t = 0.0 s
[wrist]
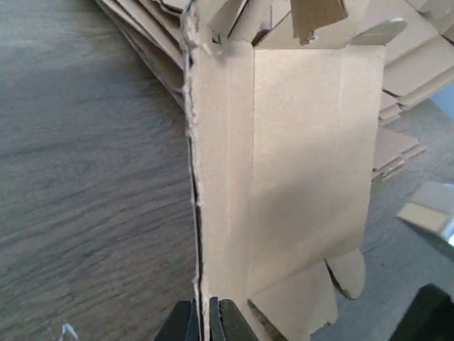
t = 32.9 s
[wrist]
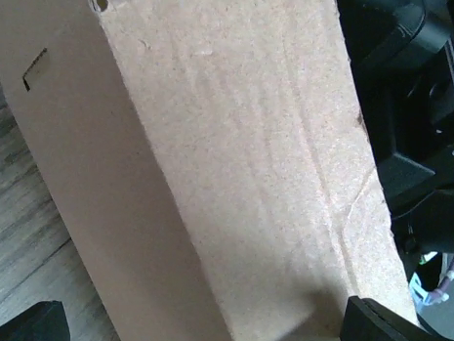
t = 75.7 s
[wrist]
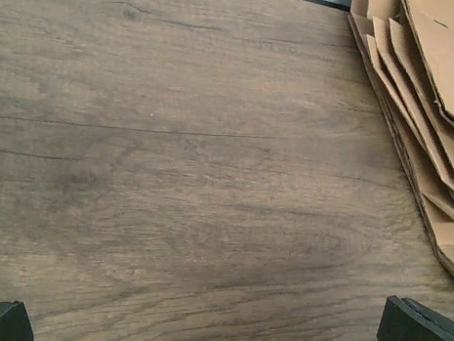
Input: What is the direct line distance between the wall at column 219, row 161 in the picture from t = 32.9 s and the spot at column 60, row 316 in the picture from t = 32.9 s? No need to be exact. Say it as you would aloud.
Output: Fifty-five millimetres.
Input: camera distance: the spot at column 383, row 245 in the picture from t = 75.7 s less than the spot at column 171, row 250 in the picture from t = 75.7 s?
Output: No.
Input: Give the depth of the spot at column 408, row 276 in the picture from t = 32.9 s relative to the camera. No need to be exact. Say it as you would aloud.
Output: Three hundred eighty-seven millimetres.
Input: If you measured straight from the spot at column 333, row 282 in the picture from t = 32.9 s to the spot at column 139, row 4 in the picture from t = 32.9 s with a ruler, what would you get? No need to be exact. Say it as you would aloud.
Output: Seventy-seven millimetres.
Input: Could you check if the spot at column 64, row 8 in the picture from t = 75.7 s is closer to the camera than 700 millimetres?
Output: Yes.
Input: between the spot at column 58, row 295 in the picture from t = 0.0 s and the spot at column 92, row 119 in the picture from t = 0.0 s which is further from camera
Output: The spot at column 92, row 119 in the picture from t = 0.0 s.
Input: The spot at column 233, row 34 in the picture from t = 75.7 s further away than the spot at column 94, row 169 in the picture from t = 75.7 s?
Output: Yes.
